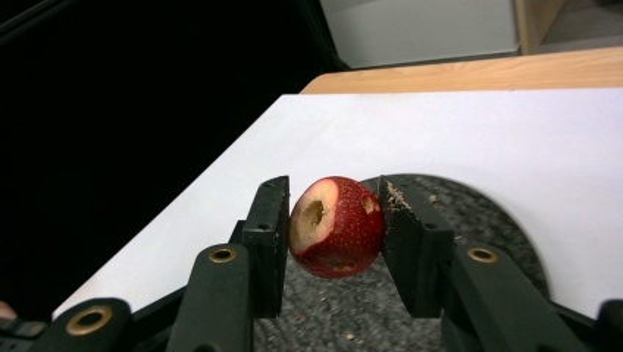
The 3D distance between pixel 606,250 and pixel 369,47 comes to one thousand four hundred seventy-two millimetres.
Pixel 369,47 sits one thousand five hundred three millimetres from the camera.
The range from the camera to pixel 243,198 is four hundred twenty-nine millimetres.
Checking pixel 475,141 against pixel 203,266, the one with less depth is pixel 203,266.
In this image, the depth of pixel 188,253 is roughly four hundred four millimetres.
